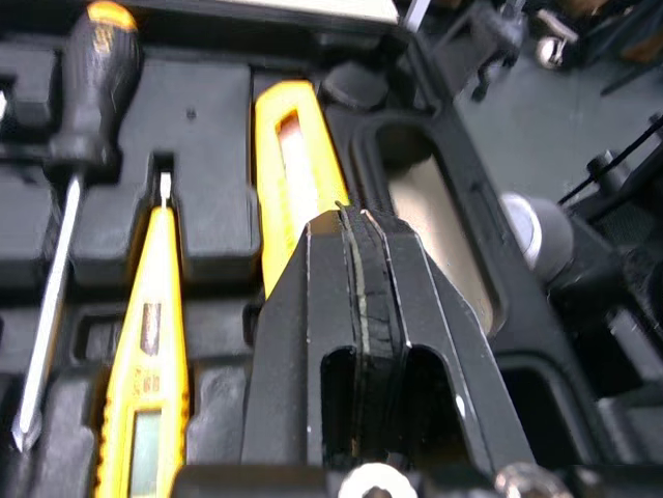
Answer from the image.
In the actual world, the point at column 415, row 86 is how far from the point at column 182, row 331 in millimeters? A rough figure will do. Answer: 139
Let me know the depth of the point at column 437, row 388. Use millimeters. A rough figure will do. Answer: 56
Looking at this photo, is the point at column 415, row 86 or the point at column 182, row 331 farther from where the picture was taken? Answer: point at column 415, row 86
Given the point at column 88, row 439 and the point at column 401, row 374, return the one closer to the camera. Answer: point at column 401, row 374
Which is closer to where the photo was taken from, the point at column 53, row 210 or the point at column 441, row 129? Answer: point at column 53, row 210
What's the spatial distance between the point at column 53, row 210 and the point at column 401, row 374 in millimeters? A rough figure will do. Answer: 107
